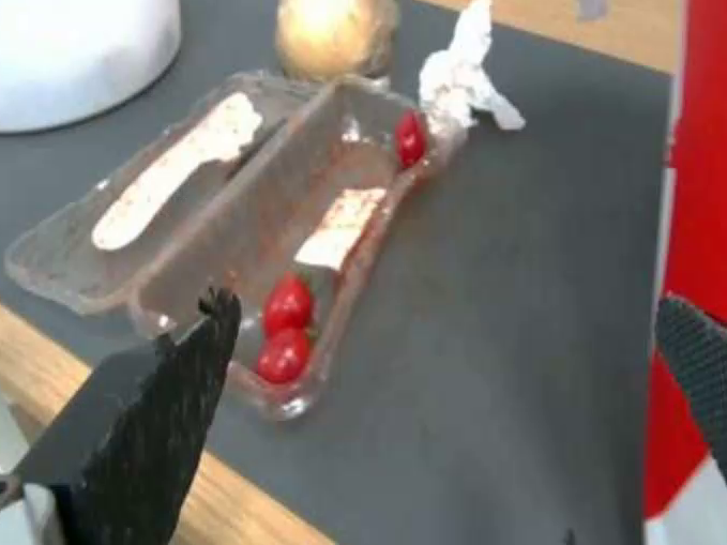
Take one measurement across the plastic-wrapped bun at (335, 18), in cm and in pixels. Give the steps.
Real size ≈ 9.5 cm
Endpoints: (277, 18), (397, 18)
Size in pixels = 397 − 277 = 120 px
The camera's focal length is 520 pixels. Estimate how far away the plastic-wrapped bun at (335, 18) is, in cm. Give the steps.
Distance = focal length × real size / size in pixels = 520 × 9.5 / 120 = 41.2 cm
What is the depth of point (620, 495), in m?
0.23
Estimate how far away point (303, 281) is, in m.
0.26
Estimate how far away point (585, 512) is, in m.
0.23
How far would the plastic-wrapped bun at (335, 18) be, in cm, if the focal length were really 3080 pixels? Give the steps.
Distance = focal length × real size / size in pixels = 3080 × 9.5 / 120 = 243.8 cm
